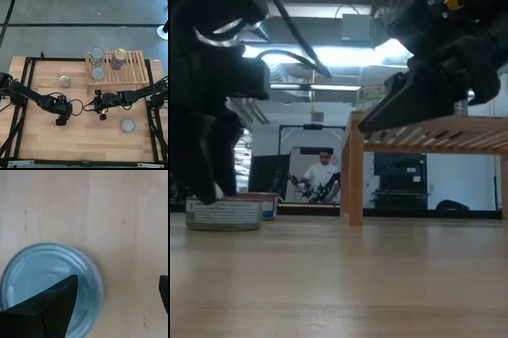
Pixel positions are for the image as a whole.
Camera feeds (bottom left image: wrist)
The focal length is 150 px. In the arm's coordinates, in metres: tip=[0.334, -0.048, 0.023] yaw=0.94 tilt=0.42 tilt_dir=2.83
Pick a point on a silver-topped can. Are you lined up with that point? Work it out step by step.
Silver-topped can: at (32, 275)
Spot straight below the gripper: (115, 278)
Offset right in the image: about -0.059 m
Offset up in the image: about 0.006 m
Image right, in the arm's axes = (cos(yaw), sin(yaw)) = (cos(0.94), sin(0.94)) = (0.590, 0.808)
Image up, in the arm's axes = (-sin(yaw), cos(yaw)) = (-0.808, 0.590)
Move = offset right * image right + offset up * image up = -0.059 * (0.590, 0.808) + 0.006 * (-0.808, 0.590) = (-0.040, -0.044) m
Goal = tip + move = (0.334, -0.048) + (-0.040, -0.044) = (0.294, -0.092) m
Length of the move = sqrt((-0.040)^2 + (-0.044)^2) = 0.059 m
Lined up (within 0.02 m)? 0.059 >= 0.02, so no
